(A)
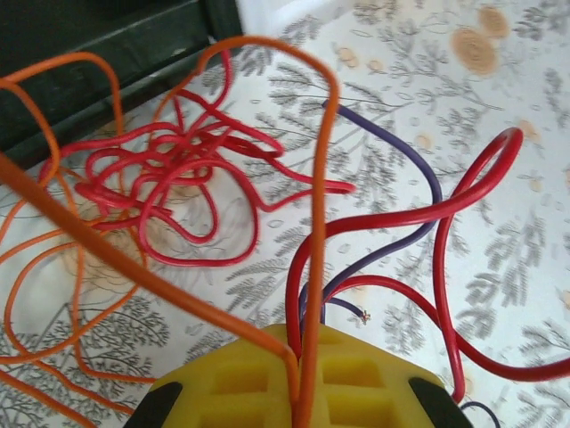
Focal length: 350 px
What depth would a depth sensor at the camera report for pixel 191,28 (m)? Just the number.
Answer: 0.133
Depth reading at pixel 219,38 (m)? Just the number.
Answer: 0.140
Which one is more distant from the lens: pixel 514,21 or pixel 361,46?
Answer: pixel 514,21
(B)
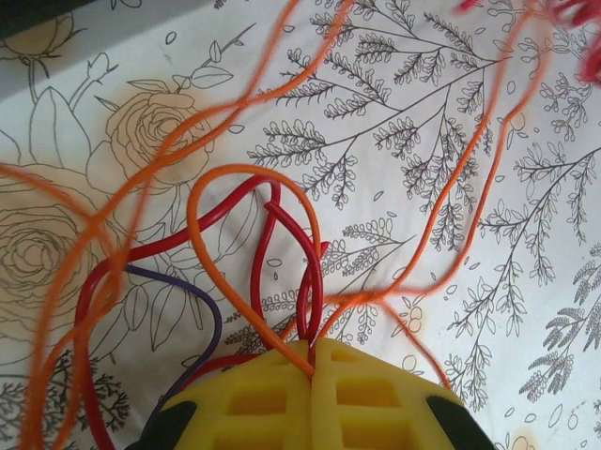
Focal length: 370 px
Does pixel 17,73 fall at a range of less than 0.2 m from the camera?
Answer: yes
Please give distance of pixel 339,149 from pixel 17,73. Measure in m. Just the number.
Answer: 0.087
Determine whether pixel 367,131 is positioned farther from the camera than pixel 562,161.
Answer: no
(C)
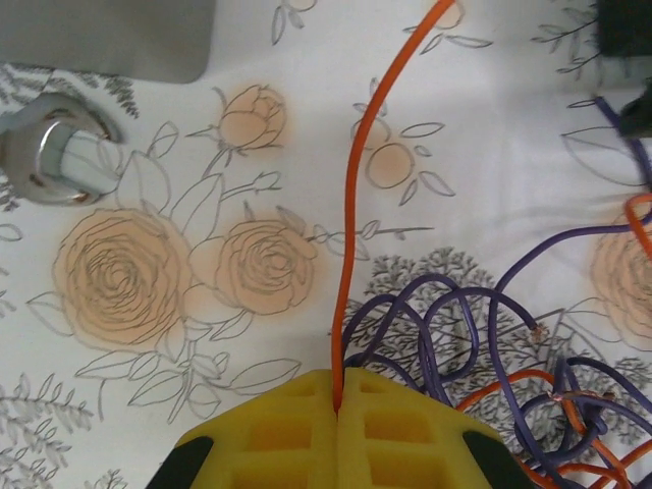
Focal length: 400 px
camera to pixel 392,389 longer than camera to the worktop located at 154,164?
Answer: no
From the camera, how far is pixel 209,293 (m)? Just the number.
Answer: 0.110
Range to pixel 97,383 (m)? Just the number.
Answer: 0.112
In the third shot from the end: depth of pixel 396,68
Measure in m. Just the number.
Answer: 0.216
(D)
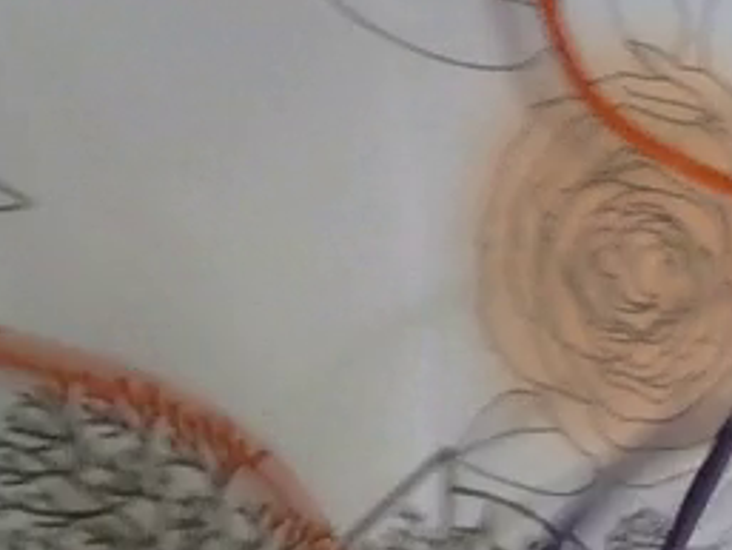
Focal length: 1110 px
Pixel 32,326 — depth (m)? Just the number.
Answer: 0.090
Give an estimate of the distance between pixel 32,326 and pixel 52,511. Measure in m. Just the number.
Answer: 0.015
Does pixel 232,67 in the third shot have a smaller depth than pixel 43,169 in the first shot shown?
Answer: yes
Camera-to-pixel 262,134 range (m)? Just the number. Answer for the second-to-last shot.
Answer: 0.107
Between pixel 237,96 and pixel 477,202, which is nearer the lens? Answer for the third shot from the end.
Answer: pixel 237,96
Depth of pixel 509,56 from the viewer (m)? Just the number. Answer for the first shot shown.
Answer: 0.255
